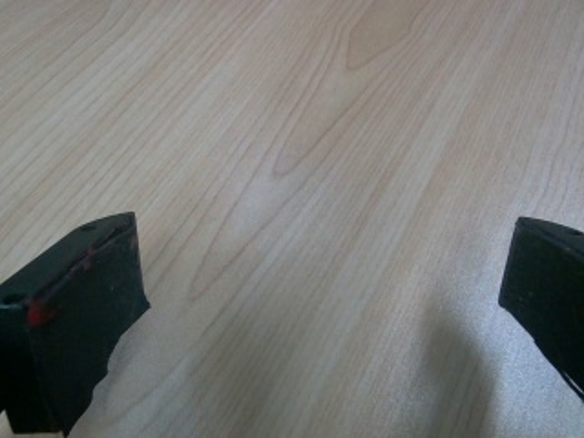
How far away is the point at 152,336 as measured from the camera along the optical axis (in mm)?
115

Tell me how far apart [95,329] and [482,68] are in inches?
6.33

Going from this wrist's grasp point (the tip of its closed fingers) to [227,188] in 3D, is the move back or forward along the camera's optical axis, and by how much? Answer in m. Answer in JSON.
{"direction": "forward", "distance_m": 0.025}

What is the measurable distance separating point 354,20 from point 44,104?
141 mm

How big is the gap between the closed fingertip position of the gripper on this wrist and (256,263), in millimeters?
22

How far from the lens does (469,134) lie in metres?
0.142

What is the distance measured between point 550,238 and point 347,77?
0.107m

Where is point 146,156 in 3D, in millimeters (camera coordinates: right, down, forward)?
(-55, -24, 149)

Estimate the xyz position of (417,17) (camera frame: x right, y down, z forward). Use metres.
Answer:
(0.055, -0.089, 0.175)

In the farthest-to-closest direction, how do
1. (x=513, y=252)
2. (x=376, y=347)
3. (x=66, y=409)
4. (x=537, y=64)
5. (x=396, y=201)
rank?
(x=537, y=64) → (x=396, y=201) → (x=376, y=347) → (x=513, y=252) → (x=66, y=409)

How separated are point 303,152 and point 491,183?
0.064 metres

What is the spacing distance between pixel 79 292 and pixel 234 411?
2.19 inches

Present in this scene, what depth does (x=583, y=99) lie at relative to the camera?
0.476 ft

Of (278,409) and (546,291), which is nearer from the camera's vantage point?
(546,291)

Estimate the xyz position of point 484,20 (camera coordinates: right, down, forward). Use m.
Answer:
(0.082, -0.085, 0.170)

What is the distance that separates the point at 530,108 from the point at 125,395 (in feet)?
0.539

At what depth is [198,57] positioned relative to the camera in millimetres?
174

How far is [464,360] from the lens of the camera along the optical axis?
0.106 metres

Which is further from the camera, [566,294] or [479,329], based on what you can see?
[479,329]

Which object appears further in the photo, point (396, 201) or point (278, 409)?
point (396, 201)

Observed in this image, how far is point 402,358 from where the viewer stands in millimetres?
107

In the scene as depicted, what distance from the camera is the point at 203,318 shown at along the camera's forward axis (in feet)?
0.384

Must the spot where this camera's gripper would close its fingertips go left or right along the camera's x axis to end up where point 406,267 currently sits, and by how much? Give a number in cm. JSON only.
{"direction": "right", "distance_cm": 2.7}

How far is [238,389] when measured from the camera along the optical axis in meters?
0.107

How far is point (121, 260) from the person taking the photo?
0.083m

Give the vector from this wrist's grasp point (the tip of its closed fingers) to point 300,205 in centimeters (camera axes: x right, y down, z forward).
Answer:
(-0.5, -1.2, 2.0)

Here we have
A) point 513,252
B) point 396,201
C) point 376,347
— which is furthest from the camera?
point 396,201
